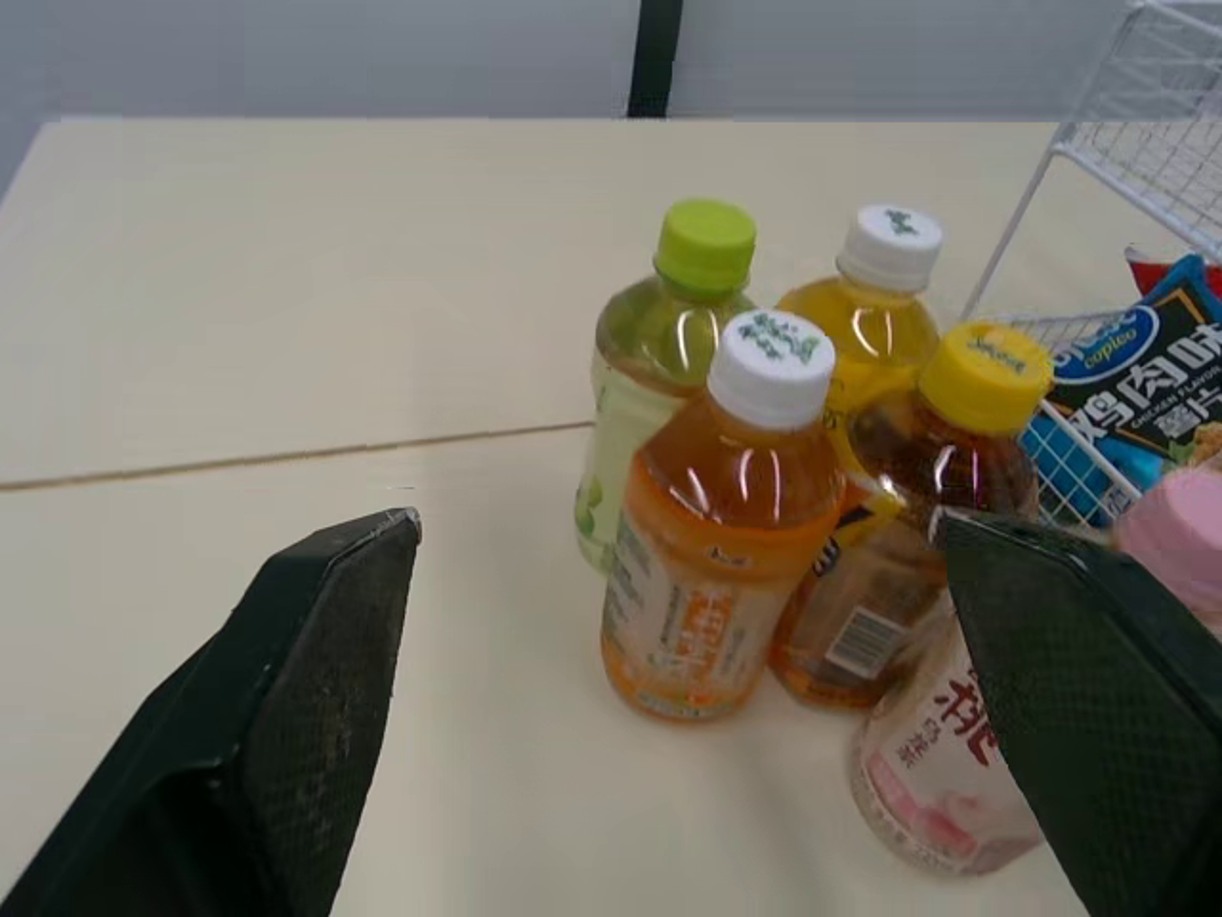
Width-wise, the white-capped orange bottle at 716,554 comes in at 57 millimeters.
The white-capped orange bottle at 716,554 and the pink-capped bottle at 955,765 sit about 91 millimeters from each other.
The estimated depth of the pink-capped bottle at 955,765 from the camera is 210 millimeters.
